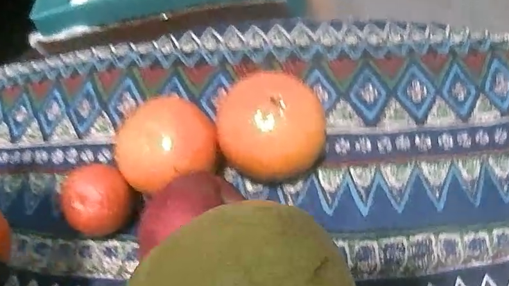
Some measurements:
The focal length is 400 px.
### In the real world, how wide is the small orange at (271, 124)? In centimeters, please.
Probably around 6.3 cm.

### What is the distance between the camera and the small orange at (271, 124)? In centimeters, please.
Roughly 21.6 cm from the viewpoint.

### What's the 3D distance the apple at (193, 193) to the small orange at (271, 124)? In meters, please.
They're about 0.061 m apart.

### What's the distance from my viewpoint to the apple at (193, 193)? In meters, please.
Somewhere near 0.190 m.

